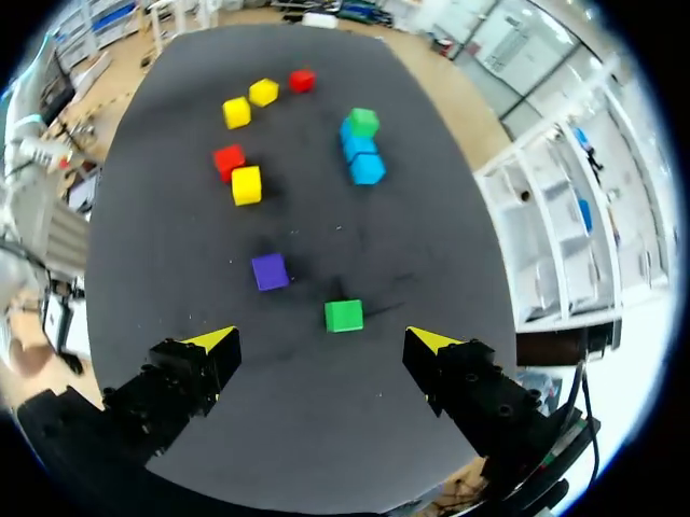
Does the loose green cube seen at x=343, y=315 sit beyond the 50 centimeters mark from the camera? no
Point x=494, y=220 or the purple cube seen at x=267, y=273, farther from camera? point x=494, y=220
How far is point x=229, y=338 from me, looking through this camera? 9.6 centimeters
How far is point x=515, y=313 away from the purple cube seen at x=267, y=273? 164.9 centimeters
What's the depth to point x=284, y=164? 27.8 centimeters
